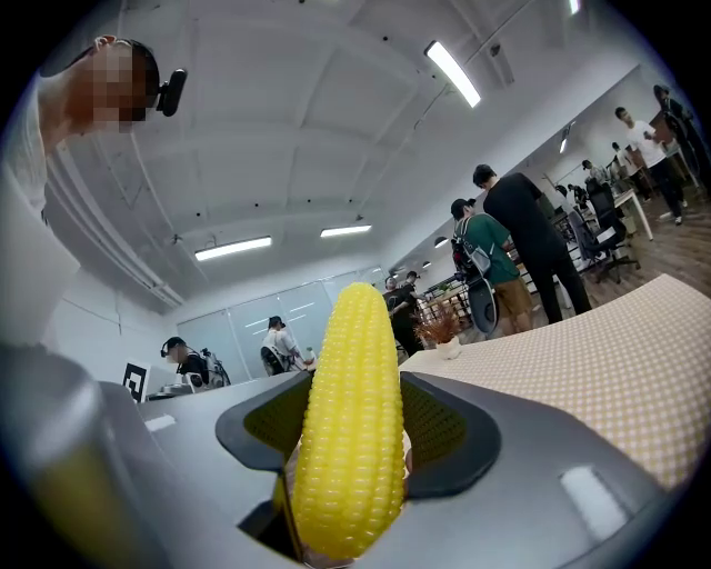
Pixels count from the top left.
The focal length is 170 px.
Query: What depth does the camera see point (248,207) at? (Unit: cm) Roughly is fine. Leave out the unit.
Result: 244
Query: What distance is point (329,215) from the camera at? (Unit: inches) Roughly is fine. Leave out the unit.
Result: 131
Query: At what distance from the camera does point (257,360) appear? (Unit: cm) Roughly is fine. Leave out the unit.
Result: 258
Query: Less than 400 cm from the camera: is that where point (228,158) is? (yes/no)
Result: yes
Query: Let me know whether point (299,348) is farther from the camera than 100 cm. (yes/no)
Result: yes
